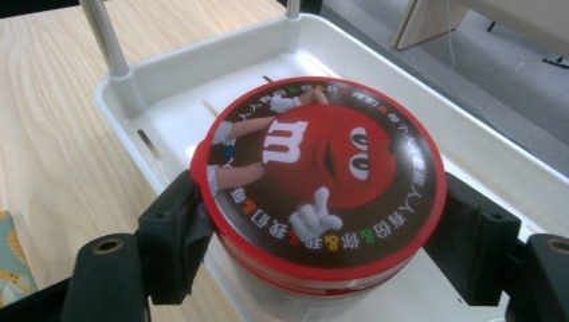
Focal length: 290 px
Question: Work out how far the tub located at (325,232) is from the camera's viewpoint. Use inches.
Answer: 2.7 inches

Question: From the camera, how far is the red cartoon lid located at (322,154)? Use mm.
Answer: 80 millimeters

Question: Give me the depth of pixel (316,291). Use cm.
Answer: 6.8 centimeters

